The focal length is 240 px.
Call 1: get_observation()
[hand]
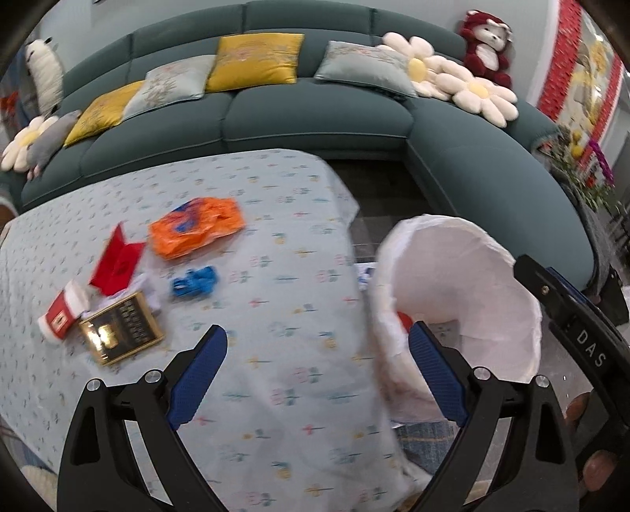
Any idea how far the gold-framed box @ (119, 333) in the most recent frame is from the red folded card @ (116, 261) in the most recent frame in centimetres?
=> 12.9 centimetres
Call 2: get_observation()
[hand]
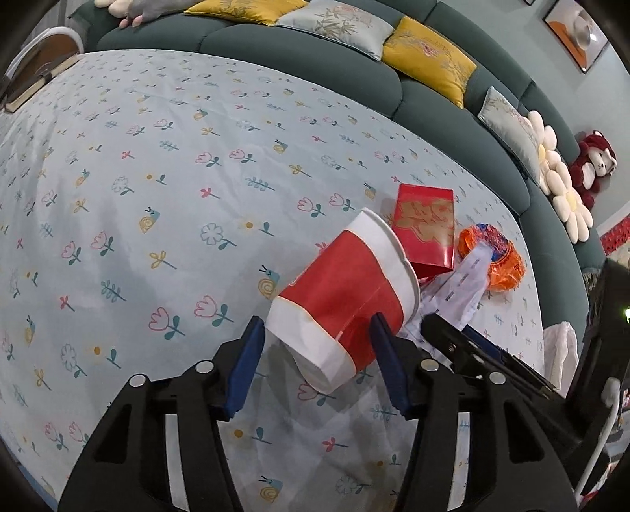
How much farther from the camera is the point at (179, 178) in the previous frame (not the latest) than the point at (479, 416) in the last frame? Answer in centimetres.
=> 31.9 centimetres
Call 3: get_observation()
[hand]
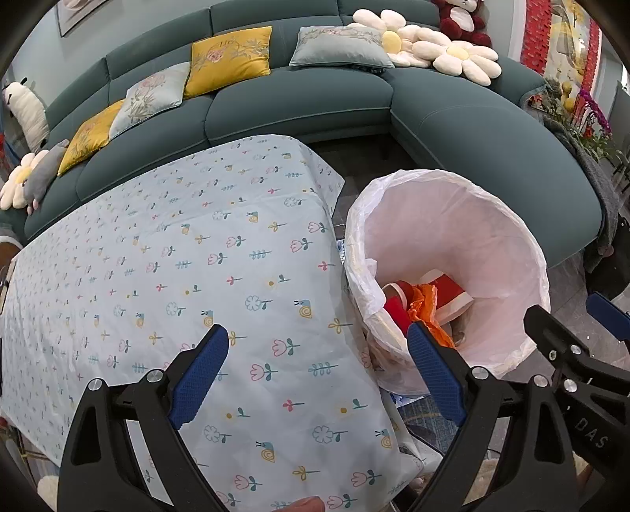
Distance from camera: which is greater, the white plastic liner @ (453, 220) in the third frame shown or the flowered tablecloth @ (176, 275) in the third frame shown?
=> the white plastic liner
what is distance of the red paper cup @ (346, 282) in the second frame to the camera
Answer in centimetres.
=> 11.7 centimetres
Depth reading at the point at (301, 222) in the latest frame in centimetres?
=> 27.7 centimetres
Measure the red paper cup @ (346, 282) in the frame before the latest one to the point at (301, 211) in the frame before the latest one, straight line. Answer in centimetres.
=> 9.0 centimetres
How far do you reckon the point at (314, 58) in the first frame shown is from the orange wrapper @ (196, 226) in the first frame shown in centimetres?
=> 117.2 centimetres
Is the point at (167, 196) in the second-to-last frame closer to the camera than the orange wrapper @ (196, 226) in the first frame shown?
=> yes
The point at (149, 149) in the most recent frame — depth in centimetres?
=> 67.6 centimetres
